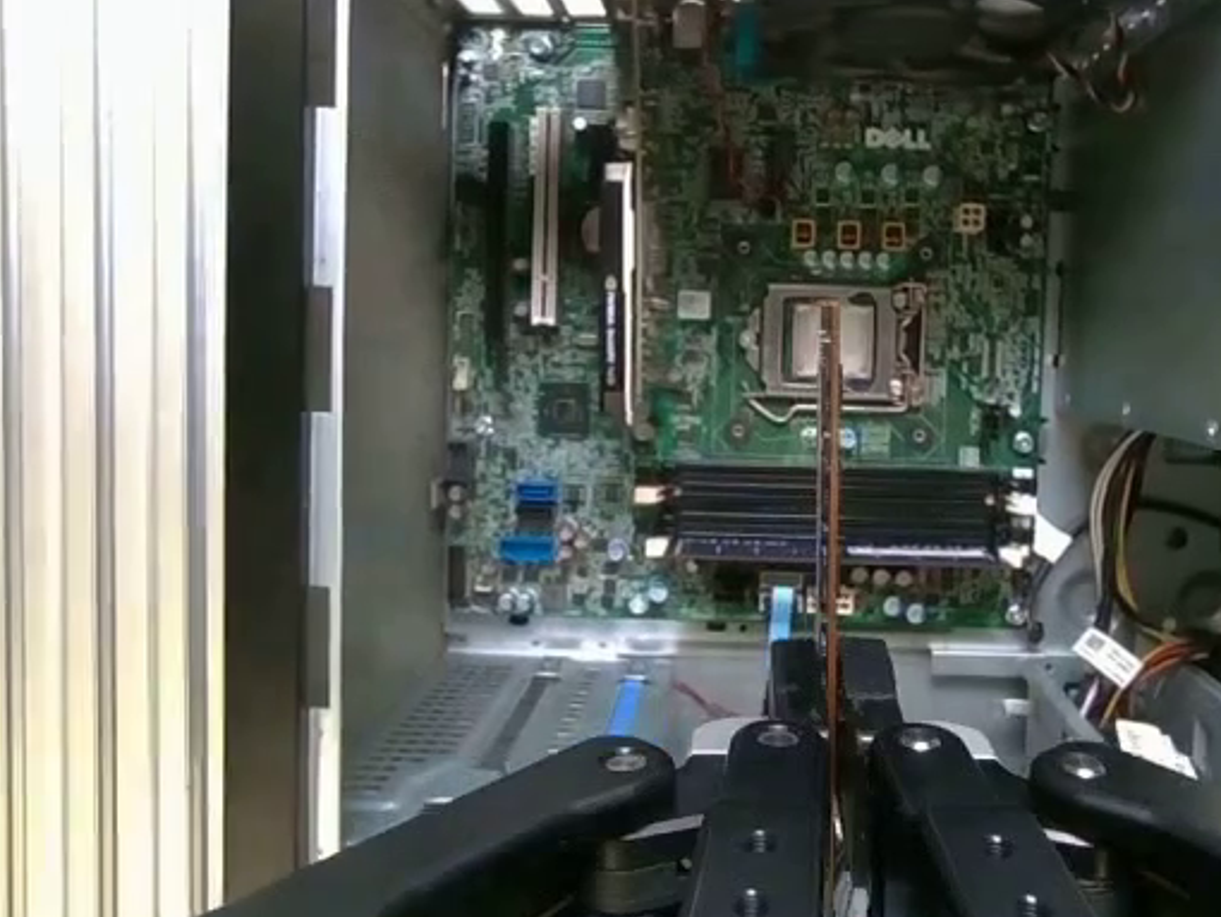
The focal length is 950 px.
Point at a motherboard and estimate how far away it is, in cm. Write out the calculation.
Location: (688, 386)
Edge pixels: (452, 318), (1043, 345)
Size in pixels = √((1043 − 452)² + (345 − 318)²) = 592 px
Real size ≈ 24.4 cm
Depth = focal length × real size ÷ size in pixels = 950 × 24.4 ÷ 592 = 39.2 cm
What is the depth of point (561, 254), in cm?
37.9
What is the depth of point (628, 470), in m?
0.394
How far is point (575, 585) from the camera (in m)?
0.396
